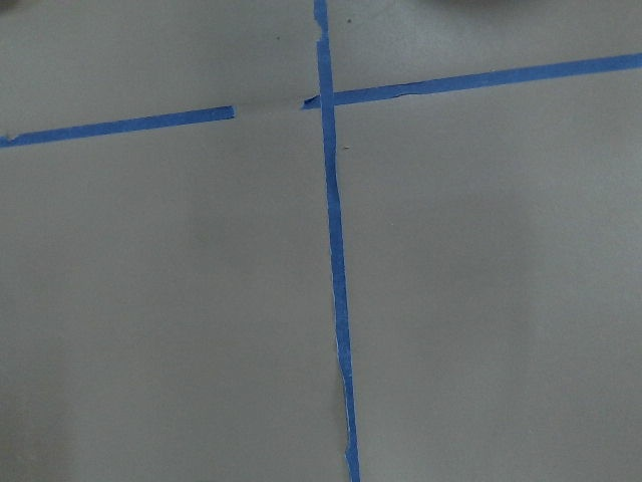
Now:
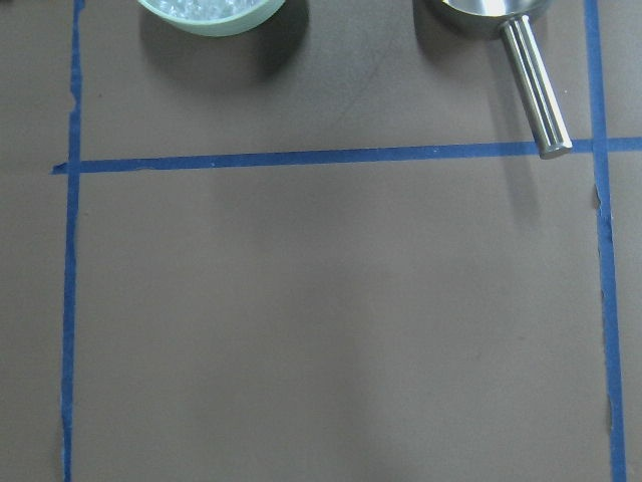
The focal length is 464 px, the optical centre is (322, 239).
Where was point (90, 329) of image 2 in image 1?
[363, 270]
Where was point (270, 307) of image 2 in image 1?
[568, 232]
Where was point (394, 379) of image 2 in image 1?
out of view
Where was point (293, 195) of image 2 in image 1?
[583, 107]
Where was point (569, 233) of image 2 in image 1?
out of view
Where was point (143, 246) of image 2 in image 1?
[414, 177]
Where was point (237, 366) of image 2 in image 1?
[535, 298]
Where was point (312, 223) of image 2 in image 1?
[608, 135]
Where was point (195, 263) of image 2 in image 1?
[475, 190]
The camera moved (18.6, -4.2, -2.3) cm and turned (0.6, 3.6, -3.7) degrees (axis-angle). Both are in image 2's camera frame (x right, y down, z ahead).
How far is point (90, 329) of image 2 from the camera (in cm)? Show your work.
Match in image 1: (363, 270)
Lens distortion: small
Corrected for the turn = (363, 270) rotated by (-0.6, -3.6, 3.7) degrees = (332, 276)
Disparity in x = 332 − 90 = 242 px
Pixels from centre = 332 − 322 = 10 px
Depth = (focal length × move right − pixels from centre × move ahead) / disparity = (464 × 18.6 − 10 × (-2.3)) / 242 = (8630.4 − (-23)) / 242 = 8653.4 / 242 = 35.8 cm
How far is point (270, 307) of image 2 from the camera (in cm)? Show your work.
Match in image 1: (568, 232)
Lens distortion: small
Corrected for the turn = (568, 232) rotated by (-0.6, -3.6, 3.7) degrees = (532, 251)
Disparity in x = 532 − 270 = 262 px
Pixels from centre = 532 − 322 = 210 px
Depth = (focal length × move right − pixels from centre × move ahead) / disparity = (464 × 18.6 − 210 × (-2.3)) / 262 = (8630.4 − (-483)) / 262 = 9113.4 / 262 = 34.8 cm
